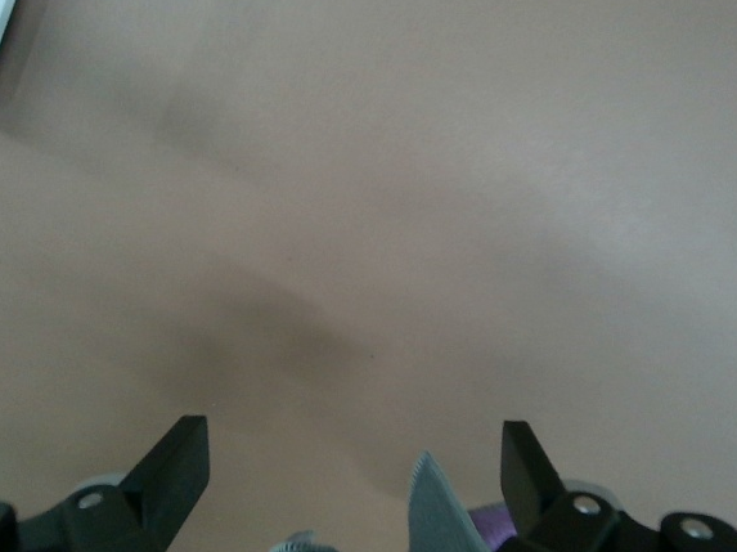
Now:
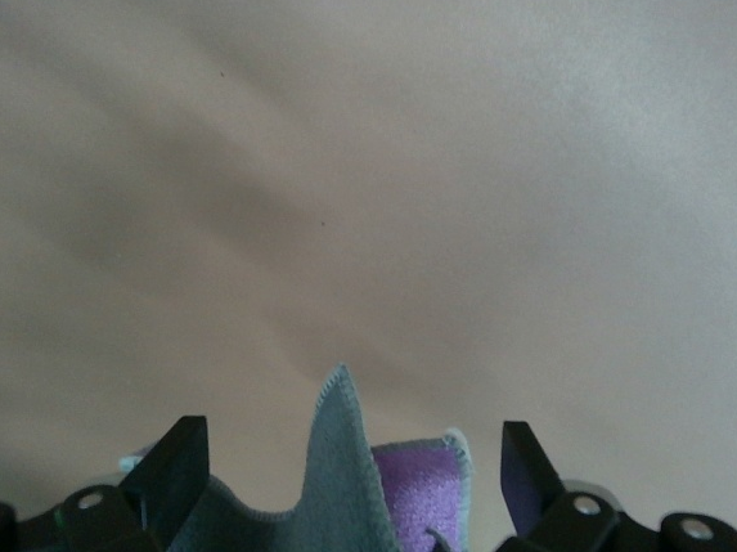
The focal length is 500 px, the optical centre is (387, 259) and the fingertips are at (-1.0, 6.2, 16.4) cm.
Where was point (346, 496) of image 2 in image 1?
[449, 540]
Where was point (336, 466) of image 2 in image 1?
[435, 522]
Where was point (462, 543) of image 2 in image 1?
out of view
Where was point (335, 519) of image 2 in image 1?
out of view
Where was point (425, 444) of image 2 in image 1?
[495, 507]
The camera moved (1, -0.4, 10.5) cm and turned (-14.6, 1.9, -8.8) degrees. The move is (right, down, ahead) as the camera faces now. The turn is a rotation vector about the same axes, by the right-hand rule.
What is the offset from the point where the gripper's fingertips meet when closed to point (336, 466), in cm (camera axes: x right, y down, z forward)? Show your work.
Match in image 1: (435, 522)
Lens distortion: small
Corrected for the turn = (435, 522) rotated by (14.6, -1.9, 8.8) degrees = (387, 378)
Disparity in y = 378 - 466 = -88 px
Pixels from centre = 378 - 259 = 119 px
Depth = (focal length * move down - pixels from centre * move ahead) / disparity = (500 * (-0.4) - 119 * 10.5) / (-88) = (-200 - 1249.5) / (-88) = -1449.5 / (-88) = 16.5 cm
Right of the camera = (x - centre x) * depth / focal length = (336 - 387) * 16.5 / 500 = -1.7 cm
Down from the camera = (y - centre y) * depth / focal length = (466 - 259) * 16.5 / 500 = 6.8 cm
Offset = (right, down, depth) - fingertips = (-1.7, 6.8, 16.5) - (-1.0, 6.2, 16.4) = (-0.7, 0.6, 0.1) cm
Between the fingers? yes
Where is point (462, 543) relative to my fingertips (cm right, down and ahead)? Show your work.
Match in image 1: out of view, so can't triangulate
Depth by eye ~ 19.4 cm
Right of the camera ~ 2.9 cm
Down from the camera ~ 11.2 cm
Offset = (right, down, depth) - fingertips = (2.9, 11.2, 19.4) - (-1.0, 6.2, 16.4) = (3.9, 5.0, 3.0) cm
Between the fingers? no
